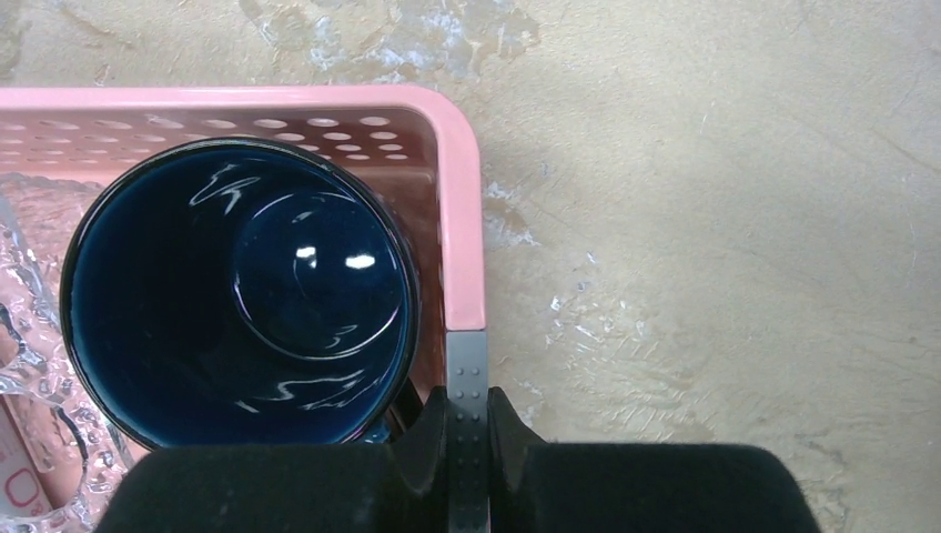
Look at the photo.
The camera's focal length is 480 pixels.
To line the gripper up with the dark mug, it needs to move 9.1cm to the left.
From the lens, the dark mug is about 18.9cm away.
